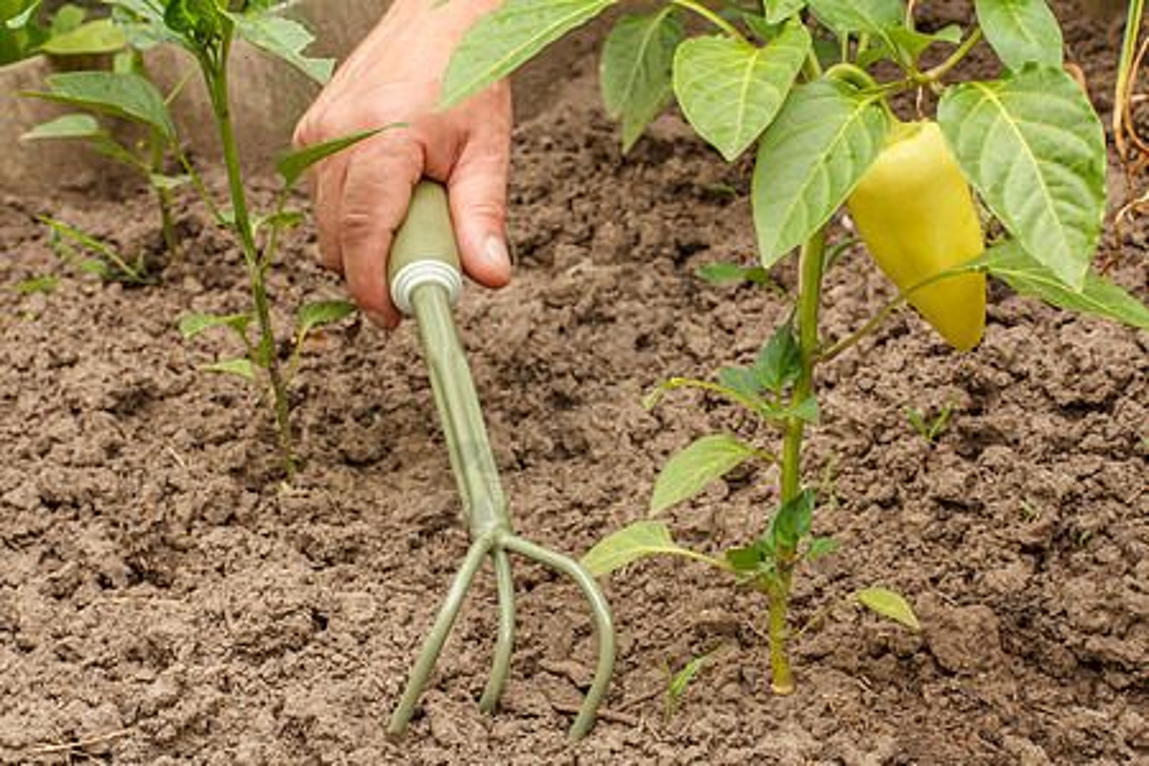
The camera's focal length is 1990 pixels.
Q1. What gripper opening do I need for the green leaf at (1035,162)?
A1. Approximately 4.6 cm.

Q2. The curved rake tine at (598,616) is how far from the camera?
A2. Approximately 84.4 cm.

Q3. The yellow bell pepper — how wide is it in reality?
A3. Approximately 4.5 cm.

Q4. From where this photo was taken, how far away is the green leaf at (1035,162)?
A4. Approximately 67.8 cm.

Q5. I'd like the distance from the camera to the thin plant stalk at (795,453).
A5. Approximately 82.0 cm.

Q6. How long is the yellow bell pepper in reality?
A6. Approximately 8.8 cm.

